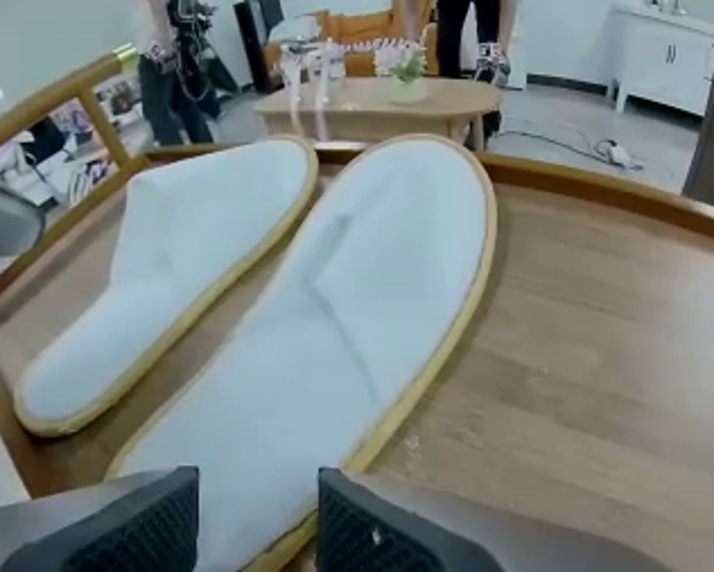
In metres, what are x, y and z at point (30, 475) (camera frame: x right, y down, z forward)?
(-0.133, 0.082, 0.089)

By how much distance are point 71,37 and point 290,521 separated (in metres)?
3.803

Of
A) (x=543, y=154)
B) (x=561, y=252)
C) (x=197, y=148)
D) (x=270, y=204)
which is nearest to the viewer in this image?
(x=561, y=252)

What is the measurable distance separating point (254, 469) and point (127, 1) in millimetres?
4131

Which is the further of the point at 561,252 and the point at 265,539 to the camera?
the point at 561,252

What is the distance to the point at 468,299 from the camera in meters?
0.159

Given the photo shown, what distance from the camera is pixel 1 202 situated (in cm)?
9.2

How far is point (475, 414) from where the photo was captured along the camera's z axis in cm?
12.9

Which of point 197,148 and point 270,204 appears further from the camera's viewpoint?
point 197,148

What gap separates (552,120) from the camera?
6.940ft

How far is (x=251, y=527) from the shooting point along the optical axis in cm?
9.4

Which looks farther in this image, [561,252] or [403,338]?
[561,252]

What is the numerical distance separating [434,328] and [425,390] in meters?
0.027

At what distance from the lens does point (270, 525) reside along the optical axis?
0.316ft

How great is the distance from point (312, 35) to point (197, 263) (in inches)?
146.43

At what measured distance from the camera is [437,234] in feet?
0.585

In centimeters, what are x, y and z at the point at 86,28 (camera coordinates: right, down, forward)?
(-222.2, -244.4, 206.3)

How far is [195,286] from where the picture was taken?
0.593ft

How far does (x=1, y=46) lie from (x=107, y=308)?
3.460 m

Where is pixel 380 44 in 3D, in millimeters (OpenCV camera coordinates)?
(301, -2052, 2700)

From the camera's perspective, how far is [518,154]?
69.59 inches

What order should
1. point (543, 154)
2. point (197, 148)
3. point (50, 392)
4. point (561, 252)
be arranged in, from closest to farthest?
point (50, 392)
point (561, 252)
point (197, 148)
point (543, 154)
